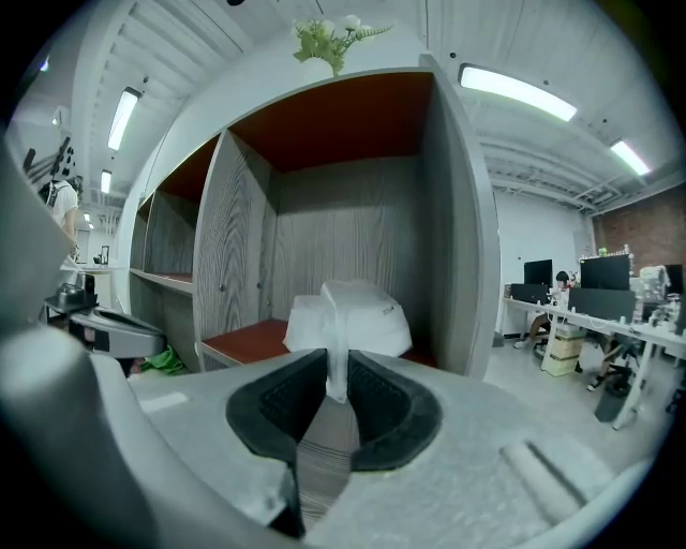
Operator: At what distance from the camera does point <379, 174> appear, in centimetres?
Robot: 21.5 cm
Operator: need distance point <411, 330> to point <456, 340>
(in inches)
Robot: 4.1 in
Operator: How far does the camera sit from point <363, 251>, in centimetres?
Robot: 22.1 cm
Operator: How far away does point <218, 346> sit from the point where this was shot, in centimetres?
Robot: 13.9 cm
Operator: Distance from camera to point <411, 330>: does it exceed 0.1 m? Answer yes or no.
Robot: Yes
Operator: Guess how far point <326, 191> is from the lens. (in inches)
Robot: 9.4 in
